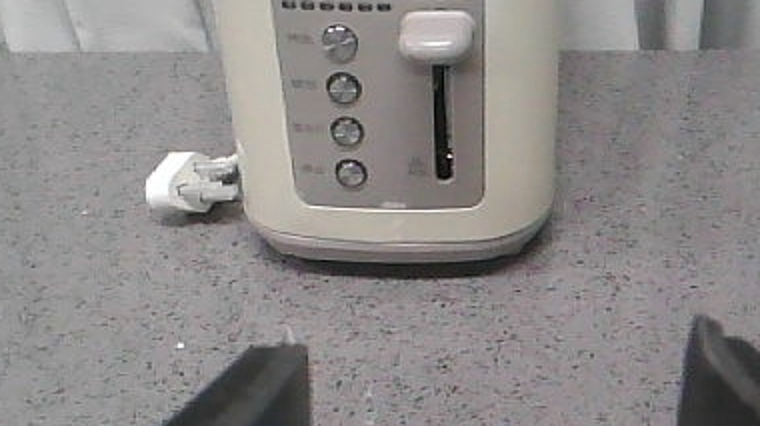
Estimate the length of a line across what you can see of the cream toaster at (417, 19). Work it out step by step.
True size: about 14.0 cm
Opposite edges: (217, 19), (559, 19)
Size in pixels = 559 - 217 = 342 px
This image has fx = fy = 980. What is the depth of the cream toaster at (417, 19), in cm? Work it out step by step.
Depth = focal length * true size / size in pixels = 980 * 14.0 / 342 = 40.1 cm
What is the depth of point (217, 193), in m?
0.496
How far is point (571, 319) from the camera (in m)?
0.439
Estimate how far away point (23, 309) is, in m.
0.446
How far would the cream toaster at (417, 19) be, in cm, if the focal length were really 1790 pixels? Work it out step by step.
Depth = focal length * true size / size in pixels = 1790 * 14.0 / 342 = 73.3 cm
